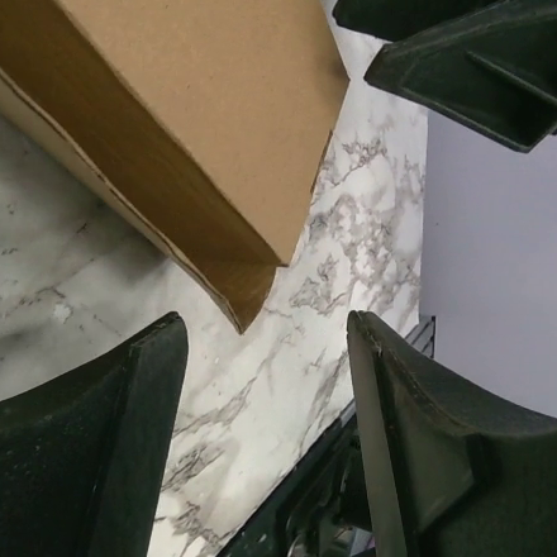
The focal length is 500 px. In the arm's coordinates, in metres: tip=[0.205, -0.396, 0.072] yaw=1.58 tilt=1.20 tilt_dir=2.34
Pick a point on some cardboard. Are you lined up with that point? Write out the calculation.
Cardboard: at (177, 75)
Spot straight below the gripper: (116, 298)
Error right in the image: about -0.026 m, ignoring height (the point only appears right of the landing spot because of the viewpoint)
Error up in the image: about 0.067 m
Image right, in the arm's axes = (cos(yaw), sin(yaw)) = (cos(1.58), sin(1.58)) = (-0.009, 1.000)
Image up, in the arm's axes = (-sin(yaw), cos(yaw)) = (-1.000, -0.009)
Move = error right * image right + error up * image up = -0.026 * (-0.009, 1.000) + 0.067 * (-1.000, -0.009) = (-0.067, -0.027) m
Goal = tip + move = (0.205, -0.396) + (-0.067, -0.027) = (0.138, -0.423) m
Length of the move = sqrt((-0.067)^2 + (-0.027)^2) = 0.072 m
Lined up (within 0.02 m)? 0.072 >= 0.02, so no
